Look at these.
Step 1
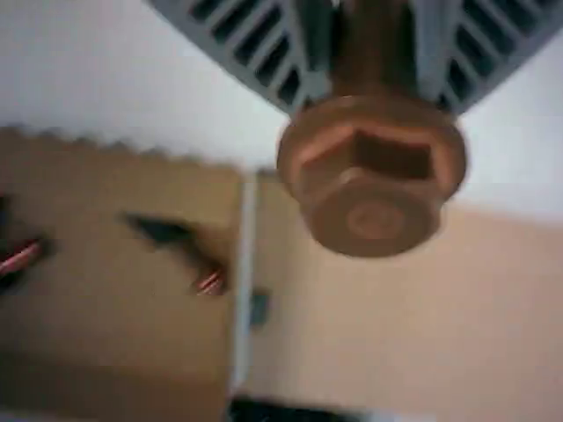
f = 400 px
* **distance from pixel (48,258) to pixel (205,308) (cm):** 12.2
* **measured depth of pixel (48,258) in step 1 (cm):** 30.0
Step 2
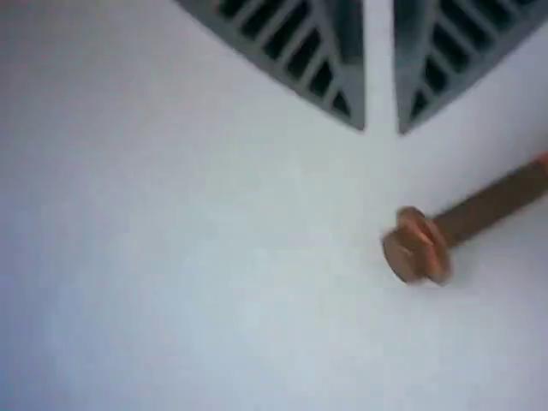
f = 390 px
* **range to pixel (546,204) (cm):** 21.0
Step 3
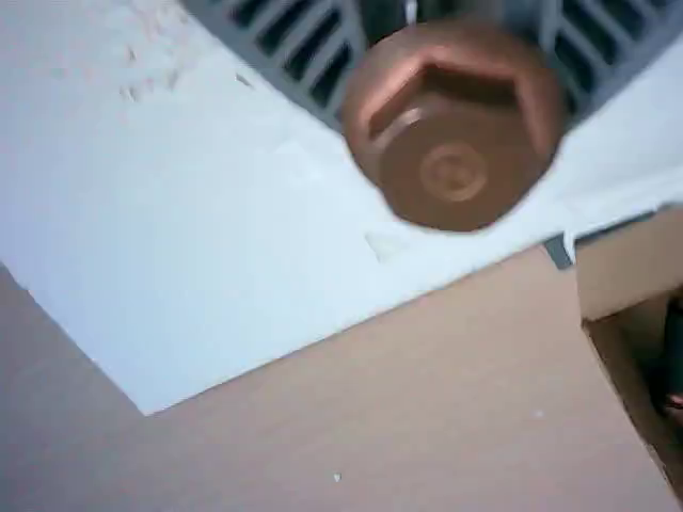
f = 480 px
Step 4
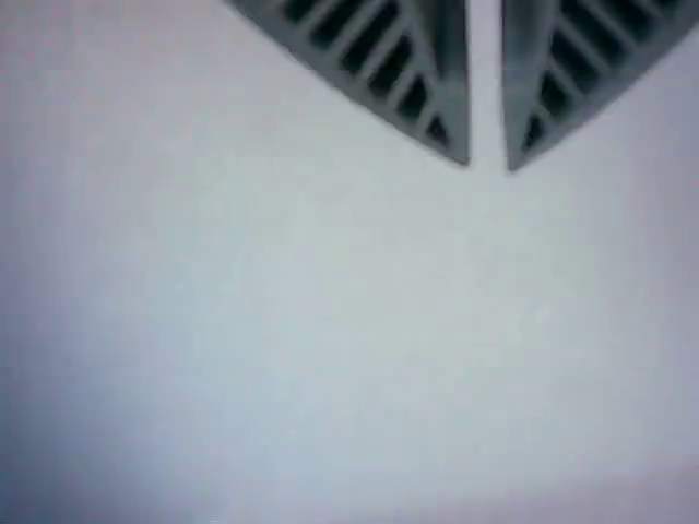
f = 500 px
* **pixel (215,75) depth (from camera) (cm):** 34.9
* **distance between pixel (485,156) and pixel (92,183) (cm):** 26.5
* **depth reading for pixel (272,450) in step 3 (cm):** 28.0
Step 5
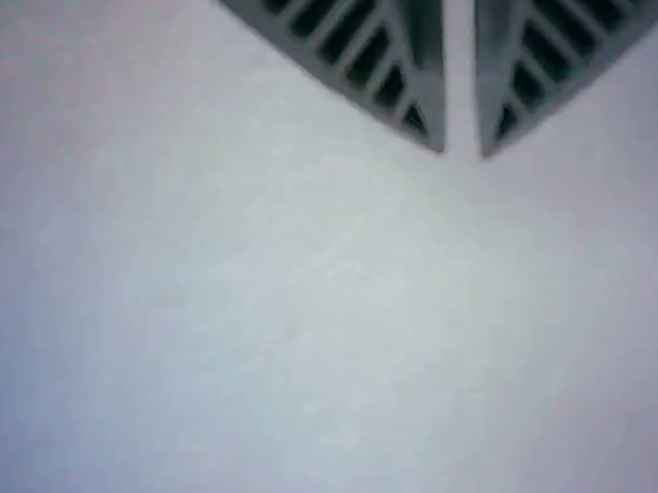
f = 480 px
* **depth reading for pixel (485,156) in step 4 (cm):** 33.0
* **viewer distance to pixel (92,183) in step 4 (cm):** 33.9
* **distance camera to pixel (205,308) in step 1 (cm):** 30.3
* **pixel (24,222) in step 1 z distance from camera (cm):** 30.4
